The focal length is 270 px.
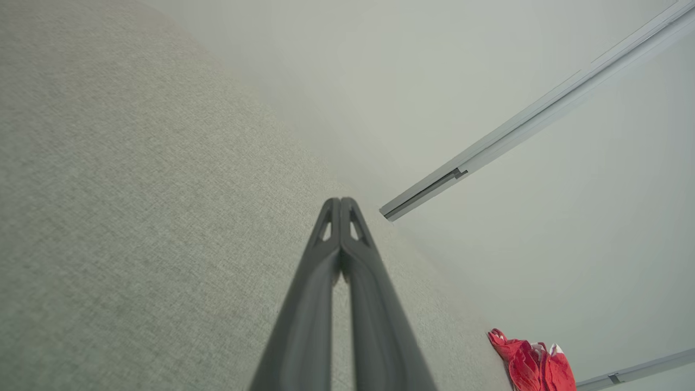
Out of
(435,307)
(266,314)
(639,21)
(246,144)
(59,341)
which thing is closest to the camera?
(59,341)

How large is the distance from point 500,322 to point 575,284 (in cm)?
27.8

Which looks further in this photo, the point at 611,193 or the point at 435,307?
the point at 611,193

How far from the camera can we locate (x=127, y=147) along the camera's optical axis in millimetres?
195

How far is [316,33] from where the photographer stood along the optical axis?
24.49 inches

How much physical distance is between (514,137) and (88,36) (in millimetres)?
783

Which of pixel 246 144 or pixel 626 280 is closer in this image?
pixel 246 144

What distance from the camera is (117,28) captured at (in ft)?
0.881

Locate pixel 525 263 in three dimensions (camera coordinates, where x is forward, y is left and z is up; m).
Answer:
(0.818, -0.557, -0.236)

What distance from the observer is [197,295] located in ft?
0.565

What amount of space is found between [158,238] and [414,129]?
24.49 inches

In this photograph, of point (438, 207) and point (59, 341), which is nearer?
point (59, 341)

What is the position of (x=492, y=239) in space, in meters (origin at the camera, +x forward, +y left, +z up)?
(0.801, -0.439, -0.157)

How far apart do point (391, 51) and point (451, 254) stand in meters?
0.624

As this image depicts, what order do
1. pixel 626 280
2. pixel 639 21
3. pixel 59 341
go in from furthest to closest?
pixel 626 280 > pixel 639 21 > pixel 59 341

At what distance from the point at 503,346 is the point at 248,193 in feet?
1.779

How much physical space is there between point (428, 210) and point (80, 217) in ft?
2.491

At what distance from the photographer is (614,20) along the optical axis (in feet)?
1.707

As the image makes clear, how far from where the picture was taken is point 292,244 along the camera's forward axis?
259 mm

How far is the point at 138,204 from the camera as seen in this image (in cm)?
17.8

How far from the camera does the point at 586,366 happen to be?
38.48 inches

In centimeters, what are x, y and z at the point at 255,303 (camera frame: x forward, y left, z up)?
(19.7, 6.8, -8.6)

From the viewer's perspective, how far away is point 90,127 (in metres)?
0.183
